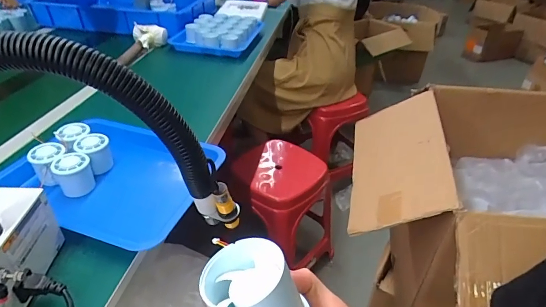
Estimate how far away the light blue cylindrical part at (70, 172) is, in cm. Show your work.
Endpoints: (52, 175), (93, 175)
Physical size ≈ 7.0 cm
Apparent size = 93 - 52 = 41 px
Focal length ≈ 350 px
Distance = focal length * physical size / apparent size = 350 * 7.0 / 41 = 59.8 cm
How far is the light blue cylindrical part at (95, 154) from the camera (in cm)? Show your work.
Endpoints: (82, 136), (109, 170)
Physical size ≈ 7.9 cm
Apparent size = sqrt((109 - 82)^2 + (170 - 136)^2) = 43 px
Distance = focal length * physical size / apparent size = 350 * 7.9 / 43 = 64.3 cm
